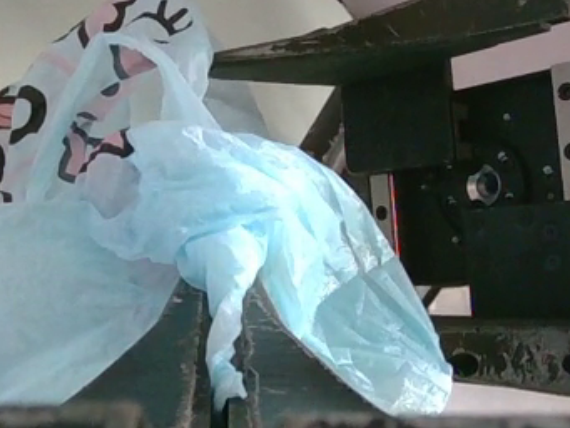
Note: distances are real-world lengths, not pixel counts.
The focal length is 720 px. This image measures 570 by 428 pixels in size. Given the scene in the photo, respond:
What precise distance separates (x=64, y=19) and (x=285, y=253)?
38.4 centimetres

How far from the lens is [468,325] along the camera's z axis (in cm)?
23.9

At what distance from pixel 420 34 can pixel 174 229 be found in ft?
0.45

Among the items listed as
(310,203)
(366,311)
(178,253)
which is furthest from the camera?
(366,311)

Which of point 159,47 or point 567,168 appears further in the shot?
point 567,168

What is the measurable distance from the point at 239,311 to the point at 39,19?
1.322ft

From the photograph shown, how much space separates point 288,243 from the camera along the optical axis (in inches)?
5.86

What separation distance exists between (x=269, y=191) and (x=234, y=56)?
0.10 m

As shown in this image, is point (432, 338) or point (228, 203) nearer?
point (228, 203)

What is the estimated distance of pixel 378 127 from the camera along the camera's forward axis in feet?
0.93

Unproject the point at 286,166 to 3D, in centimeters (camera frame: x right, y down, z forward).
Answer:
(0.0, -1.0, 15.6)

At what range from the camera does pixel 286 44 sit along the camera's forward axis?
0.24 metres

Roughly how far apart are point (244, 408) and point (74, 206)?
0.301 feet

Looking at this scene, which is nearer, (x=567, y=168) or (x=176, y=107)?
(x=176, y=107)

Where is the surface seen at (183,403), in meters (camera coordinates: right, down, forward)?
(-0.011, 0.021, 0.079)

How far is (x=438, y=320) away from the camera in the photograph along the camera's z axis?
0.807ft

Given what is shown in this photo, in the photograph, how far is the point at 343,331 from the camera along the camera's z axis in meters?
0.18

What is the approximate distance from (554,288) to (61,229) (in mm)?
162

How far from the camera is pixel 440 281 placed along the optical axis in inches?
11.16

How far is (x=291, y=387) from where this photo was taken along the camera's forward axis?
0.09 metres

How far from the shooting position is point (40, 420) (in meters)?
0.03

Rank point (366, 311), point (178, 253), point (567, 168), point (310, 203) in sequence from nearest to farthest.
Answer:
point (178, 253), point (310, 203), point (366, 311), point (567, 168)

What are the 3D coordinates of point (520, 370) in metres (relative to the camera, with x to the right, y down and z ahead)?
(0.073, 0.049, 0.233)
